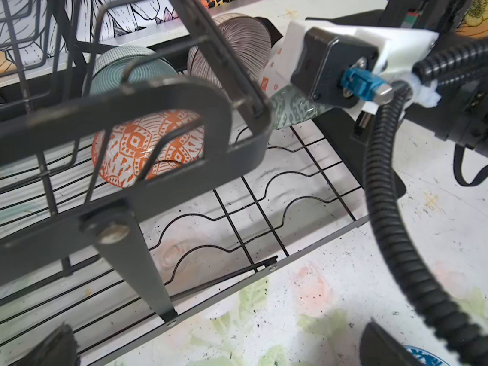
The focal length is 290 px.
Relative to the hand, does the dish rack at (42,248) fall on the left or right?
left
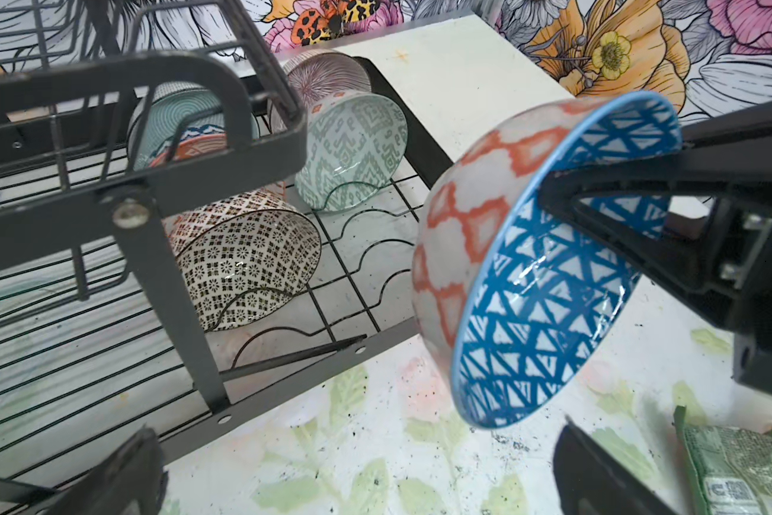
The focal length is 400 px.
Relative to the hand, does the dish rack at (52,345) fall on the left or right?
left
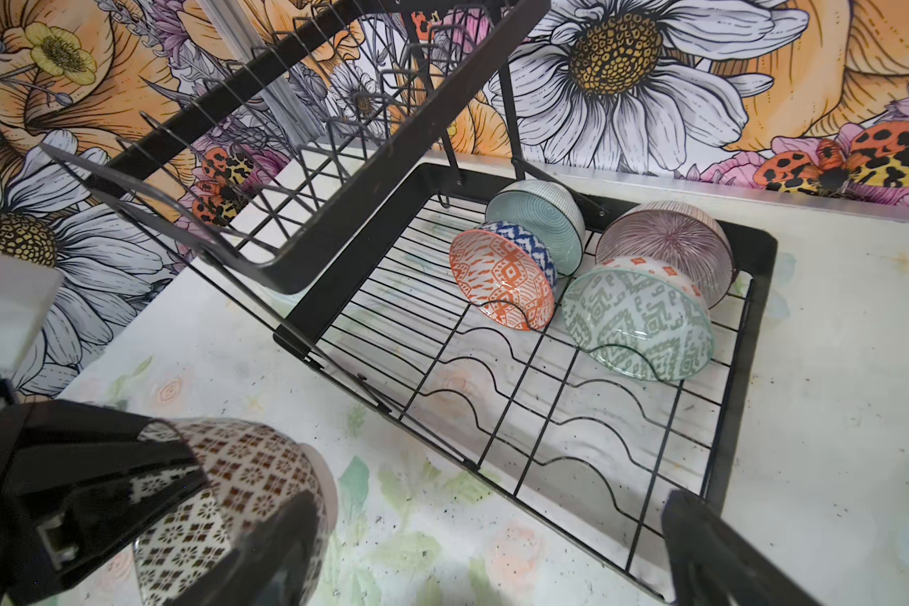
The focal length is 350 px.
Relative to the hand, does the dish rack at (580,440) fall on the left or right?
right
